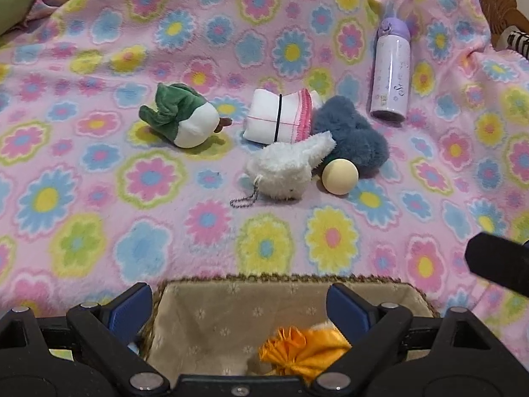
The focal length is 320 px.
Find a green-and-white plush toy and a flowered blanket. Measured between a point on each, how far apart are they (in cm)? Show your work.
Green-and-white plush toy: at (185, 117), depth ≈ 31.6 cm
Flowered blanket: at (48, 200), depth ≈ 26.0 cm
Difference in the image plane ≈ 15.2 cm
Depth difference = 31.6 − 26.0 = 5.6 cm
Distance = √(difference in the image plane² + depth difference²) = √(15.2² + 5.6²) = 16.2 cm
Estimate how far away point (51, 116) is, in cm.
33.9
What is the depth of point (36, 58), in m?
0.37
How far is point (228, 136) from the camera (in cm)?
37.9
